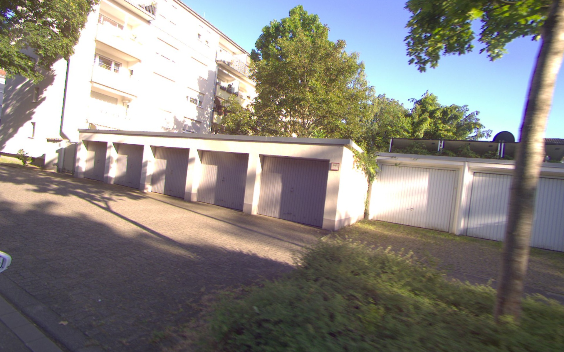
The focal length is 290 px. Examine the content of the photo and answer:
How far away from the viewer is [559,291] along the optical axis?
501 cm

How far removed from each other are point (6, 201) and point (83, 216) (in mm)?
2509

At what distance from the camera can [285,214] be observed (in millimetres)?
9121

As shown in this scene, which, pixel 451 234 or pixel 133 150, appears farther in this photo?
pixel 133 150

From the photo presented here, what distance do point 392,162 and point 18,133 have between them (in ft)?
95.8

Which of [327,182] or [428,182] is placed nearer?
[327,182]

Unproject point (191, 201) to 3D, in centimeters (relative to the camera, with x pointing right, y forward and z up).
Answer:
(-343, 1088, -64)

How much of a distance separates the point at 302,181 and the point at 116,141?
9.76m

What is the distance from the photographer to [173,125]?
2633cm

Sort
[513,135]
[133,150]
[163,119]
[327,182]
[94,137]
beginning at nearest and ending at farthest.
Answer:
[327,182], [513,135], [133,150], [94,137], [163,119]

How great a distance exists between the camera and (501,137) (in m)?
11.5

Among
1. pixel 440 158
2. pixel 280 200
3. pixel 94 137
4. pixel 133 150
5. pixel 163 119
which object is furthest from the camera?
pixel 163 119

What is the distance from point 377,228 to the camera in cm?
936

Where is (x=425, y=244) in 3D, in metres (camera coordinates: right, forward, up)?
(3.80, 7.73, -1.57)

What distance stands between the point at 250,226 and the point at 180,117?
22304 millimetres

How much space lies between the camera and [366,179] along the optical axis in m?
10.6

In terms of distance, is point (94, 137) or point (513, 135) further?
point (94, 137)

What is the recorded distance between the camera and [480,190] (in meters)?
9.63

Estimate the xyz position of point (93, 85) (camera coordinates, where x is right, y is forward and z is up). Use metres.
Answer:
(-13.06, 19.99, 6.54)

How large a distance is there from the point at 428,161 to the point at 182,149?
930 cm

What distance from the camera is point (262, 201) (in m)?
9.59

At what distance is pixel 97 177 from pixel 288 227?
11.9 metres

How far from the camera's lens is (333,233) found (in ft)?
25.5
